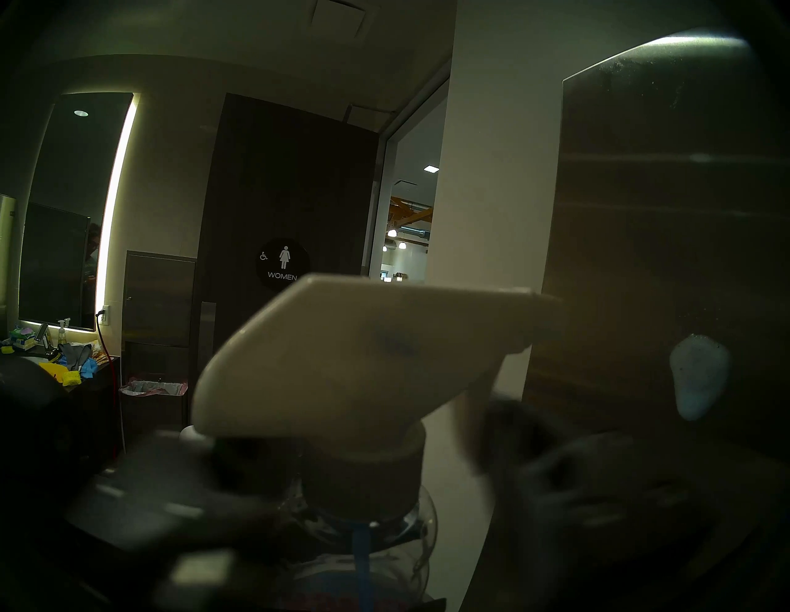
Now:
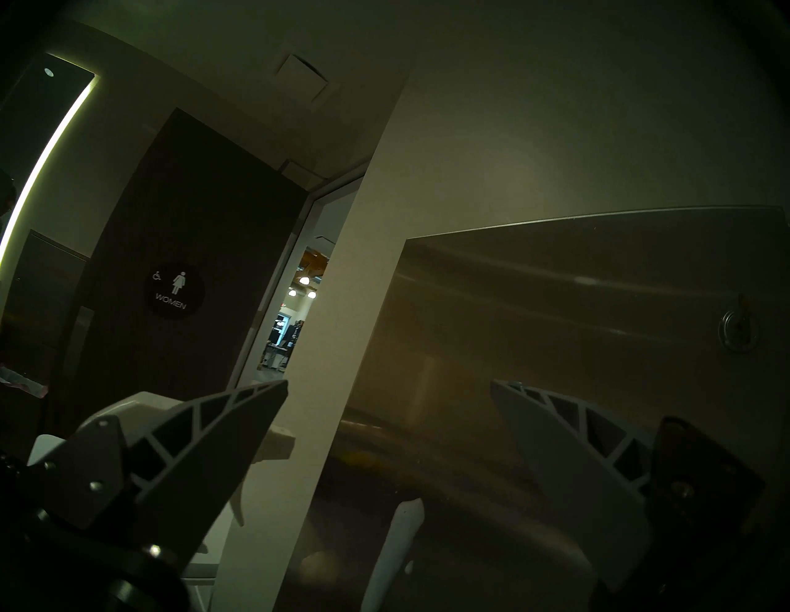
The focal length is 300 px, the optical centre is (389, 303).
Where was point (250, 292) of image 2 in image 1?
[350, 250]
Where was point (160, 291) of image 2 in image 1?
[270, 269]
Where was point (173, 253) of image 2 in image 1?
[271, 231]
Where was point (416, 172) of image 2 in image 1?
[522, 31]
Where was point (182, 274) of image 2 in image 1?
[285, 249]
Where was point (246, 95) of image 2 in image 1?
[288, 58]
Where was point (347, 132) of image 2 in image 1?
[401, 55]
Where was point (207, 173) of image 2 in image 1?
[278, 146]
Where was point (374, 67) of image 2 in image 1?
out of view
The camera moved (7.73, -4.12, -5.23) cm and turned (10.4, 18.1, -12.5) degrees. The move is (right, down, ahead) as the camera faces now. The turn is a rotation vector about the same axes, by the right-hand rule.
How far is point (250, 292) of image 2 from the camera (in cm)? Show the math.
In image 1: (350, 250)
Lens distortion: small
Corrected for the turn = (350, 250) rotated by (-10.4, -18.1, 12.5) degrees = (256, 284)
Disparity in y = 284 - 292 = -8 px, too small to triangulate
Depth by eye ≈ 173.3 cm
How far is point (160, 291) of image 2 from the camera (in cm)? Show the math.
In image 1: (270, 269)
Lens distortion: too large to triangulate
Depth by eye ≈ 141.3 cm
